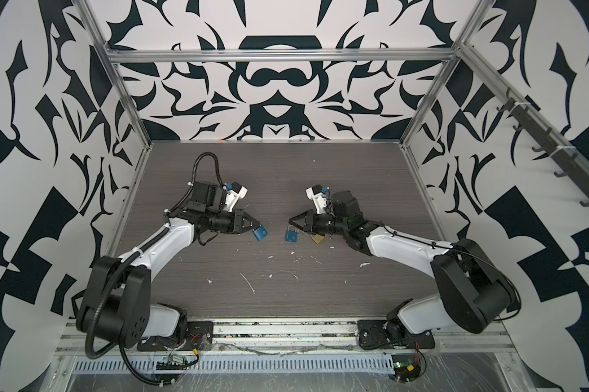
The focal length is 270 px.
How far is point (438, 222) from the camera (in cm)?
104.9
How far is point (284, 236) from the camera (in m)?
0.949
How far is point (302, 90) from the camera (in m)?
1.090
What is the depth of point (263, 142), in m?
1.297
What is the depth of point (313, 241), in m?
0.938
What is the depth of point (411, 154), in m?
1.271
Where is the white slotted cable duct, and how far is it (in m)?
(284, 364), 0.719 m
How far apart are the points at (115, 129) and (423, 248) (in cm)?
106.1
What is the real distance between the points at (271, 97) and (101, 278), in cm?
87.3
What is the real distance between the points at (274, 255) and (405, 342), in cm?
42.1
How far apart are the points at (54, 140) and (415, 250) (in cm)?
91.2
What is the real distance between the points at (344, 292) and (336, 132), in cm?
69.9
